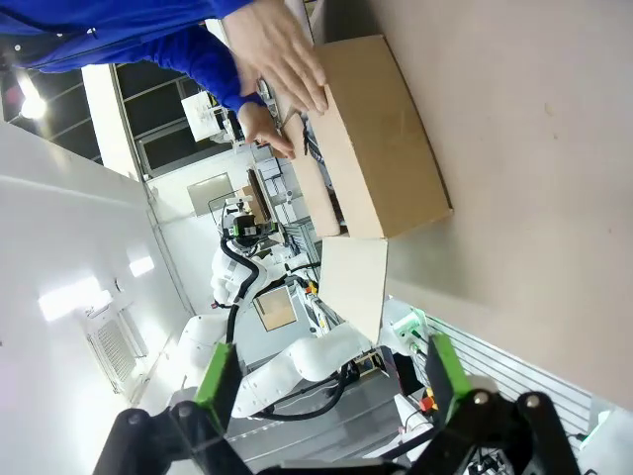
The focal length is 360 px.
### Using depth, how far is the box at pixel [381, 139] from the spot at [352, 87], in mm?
71 mm

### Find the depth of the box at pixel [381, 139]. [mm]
404 mm

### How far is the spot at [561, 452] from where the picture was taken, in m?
0.07 m

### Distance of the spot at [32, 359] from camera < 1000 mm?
no

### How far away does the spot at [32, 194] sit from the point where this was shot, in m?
2.14 m

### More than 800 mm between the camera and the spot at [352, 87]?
no

